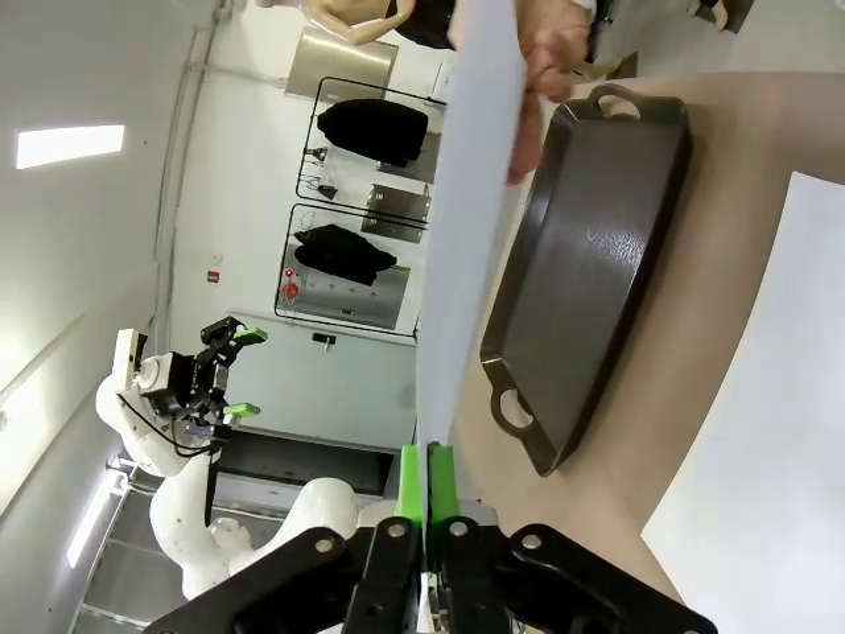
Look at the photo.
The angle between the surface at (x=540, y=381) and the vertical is 89°.
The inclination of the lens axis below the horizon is 13°.
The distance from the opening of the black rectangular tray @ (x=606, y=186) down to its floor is 2 centimetres.
